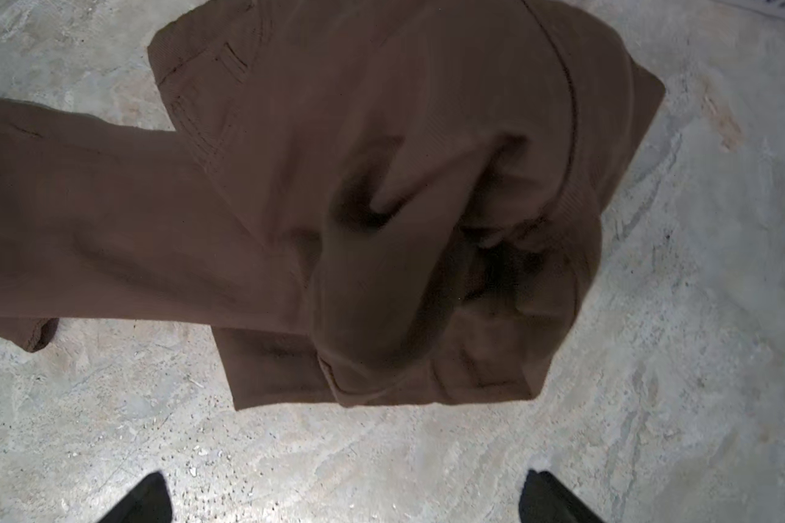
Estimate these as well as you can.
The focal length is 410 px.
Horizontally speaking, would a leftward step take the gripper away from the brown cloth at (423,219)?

Yes.

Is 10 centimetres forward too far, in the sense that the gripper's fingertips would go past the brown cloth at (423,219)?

Yes.

